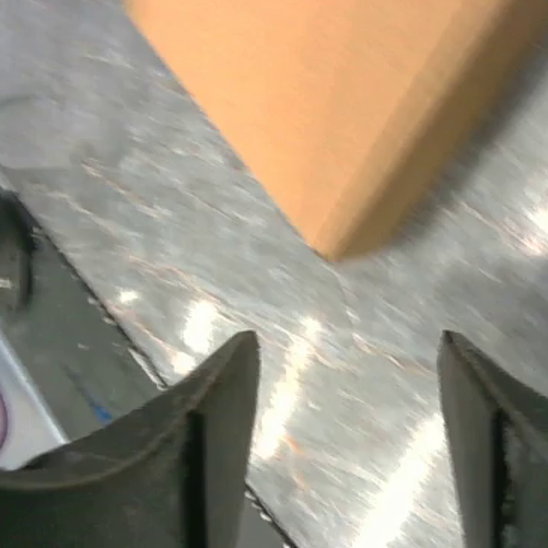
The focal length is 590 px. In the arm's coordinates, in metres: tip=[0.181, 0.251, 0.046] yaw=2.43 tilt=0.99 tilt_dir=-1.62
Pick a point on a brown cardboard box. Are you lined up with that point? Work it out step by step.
Brown cardboard box: at (347, 44)
Going straight down, the gripper lands at: (425, 322)
Error right in the image ~ -0.003 m
Error up in the image ~ 0.074 m
Image right, in the arm's axes = (cos(yaw), sin(yaw)) = (cos(2.43), sin(2.43)) = (-0.757, 0.653)
Image up, in the arm's axes = (-sin(yaw), cos(yaw)) = (-0.653, -0.757)
Move = error right * image right + error up * image up = -0.003 * (-0.757, 0.653) + 0.074 * (-0.653, -0.757) = (-0.046, -0.058) m
Goal = tip + move = (0.181, 0.251) + (-0.046, -0.058) = (0.135, 0.193) m
Distance to move = sqrt((-0.046)**2 + (-0.058)**2) = 0.074 m
Lined up (within 0.02 m)? 0.074 >= 0.02, so no
